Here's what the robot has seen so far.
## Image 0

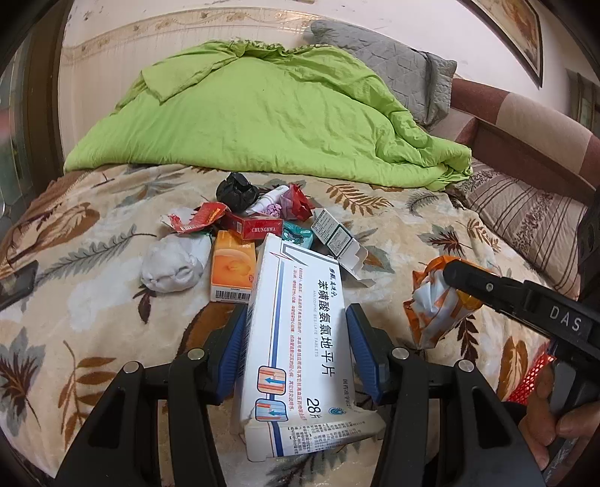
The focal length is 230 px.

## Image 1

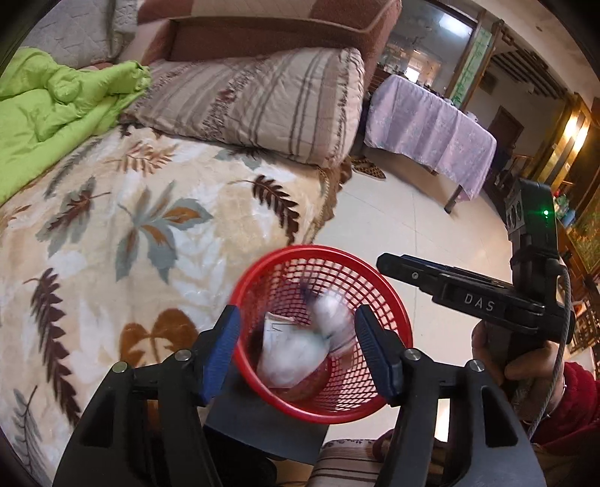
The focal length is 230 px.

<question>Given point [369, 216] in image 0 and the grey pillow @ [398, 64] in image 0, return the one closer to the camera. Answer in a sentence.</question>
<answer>Out of point [369, 216] in image 0 and the grey pillow @ [398, 64] in image 0, closest to the camera is point [369, 216] in image 0.</answer>
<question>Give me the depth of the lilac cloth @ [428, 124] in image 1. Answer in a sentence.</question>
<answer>The distance between the lens and the lilac cloth @ [428, 124] in image 1 is 1.250 meters.</answer>
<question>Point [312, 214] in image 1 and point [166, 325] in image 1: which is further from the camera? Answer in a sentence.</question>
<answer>Measured from the camera, the farther of point [312, 214] in image 1 and point [166, 325] in image 1 is point [312, 214] in image 1.</answer>
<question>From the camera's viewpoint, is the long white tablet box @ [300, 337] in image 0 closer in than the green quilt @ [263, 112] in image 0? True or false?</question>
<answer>True</answer>
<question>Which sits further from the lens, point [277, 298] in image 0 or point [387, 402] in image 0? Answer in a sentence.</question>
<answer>Comparing point [277, 298] in image 0 and point [387, 402] in image 0, the more distant object is point [277, 298] in image 0.</answer>
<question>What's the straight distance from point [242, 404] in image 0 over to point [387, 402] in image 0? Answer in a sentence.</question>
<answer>From point [242, 404] in image 0 to point [387, 402] in image 0 it is 0.052 meters.</answer>
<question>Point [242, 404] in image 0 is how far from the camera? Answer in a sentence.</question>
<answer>The camera is separated from point [242, 404] in image 0 by 0.067 meters.</answer>
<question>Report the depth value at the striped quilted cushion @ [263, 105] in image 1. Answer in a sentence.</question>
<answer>The photo places the striped quilted cushion @ [263, 105] in image 1 at a depth of 0.379 meters.</answer>
